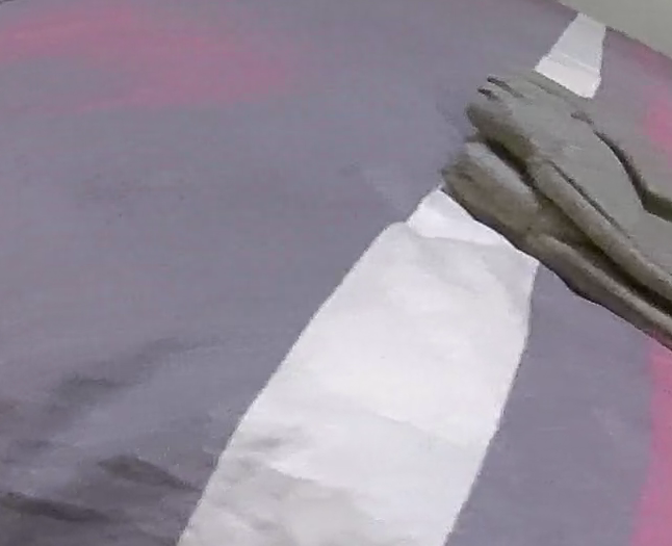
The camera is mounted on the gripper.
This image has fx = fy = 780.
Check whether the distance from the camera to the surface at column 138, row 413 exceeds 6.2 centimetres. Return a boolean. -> True
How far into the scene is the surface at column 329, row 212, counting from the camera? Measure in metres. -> Around 0.249 metres.
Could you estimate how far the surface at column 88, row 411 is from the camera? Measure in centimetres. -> Around 14.9 centimetres.
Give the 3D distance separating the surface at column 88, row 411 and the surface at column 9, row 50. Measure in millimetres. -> Around 200 millimetres.
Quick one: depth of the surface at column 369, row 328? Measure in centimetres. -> Around 20.2 centimetres.
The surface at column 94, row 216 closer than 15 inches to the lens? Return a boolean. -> True
